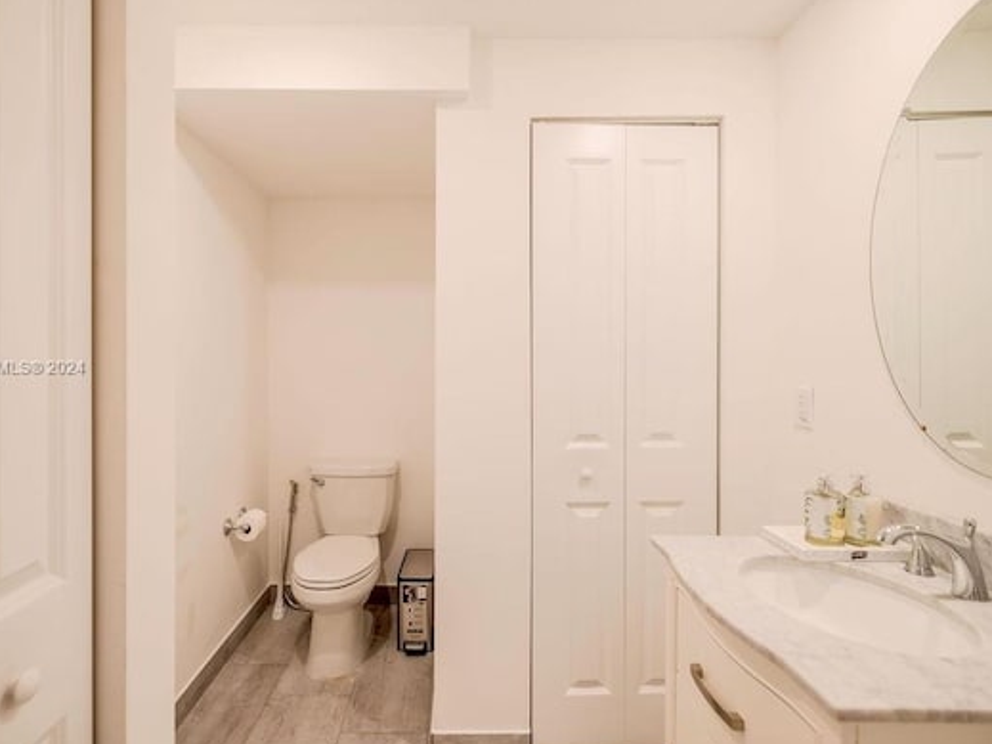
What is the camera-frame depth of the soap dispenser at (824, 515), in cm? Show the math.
Opposite edges: (824, 477), (824, 545)
Physical span across the view ~ 16.1 cm
Span in pixels = 545 - 477 = 68 px
Focal length ~ 520 px
Depth = focal length * physical span / span in pixels = 520 * 16.1 / 68 = 123.1 cm
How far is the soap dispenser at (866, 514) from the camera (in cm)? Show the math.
Opposite edges: (860, 474), (860, 546)
Physical span across the view ~ 16.6 cm
Span in pixels = 546 - 474 = 72 px
Depth = focal length * physical span / span in pixels = 520 * 16.6 / 72 = 119.9 cm
